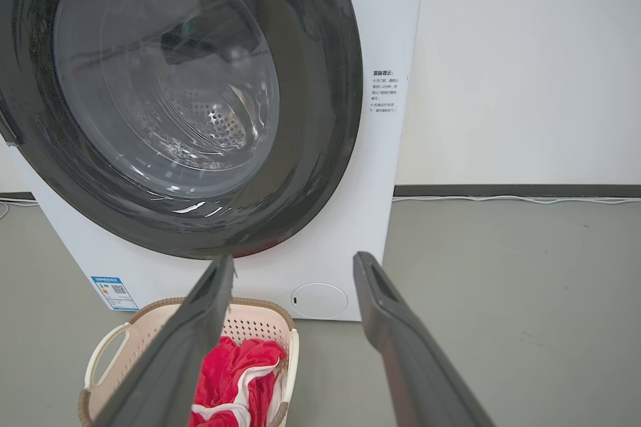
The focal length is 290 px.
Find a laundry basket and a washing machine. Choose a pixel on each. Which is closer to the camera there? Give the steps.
Laundry basket: at (258, 320), depth ≈ 53.2 cm
Washing machine: at (197, 113), depth ≈ 43.6 cm
Compare the depths: 43.6 < 53.2
Closer: washing machine
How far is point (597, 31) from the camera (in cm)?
73.1
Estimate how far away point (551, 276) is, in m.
0.70
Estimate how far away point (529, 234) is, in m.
0.83
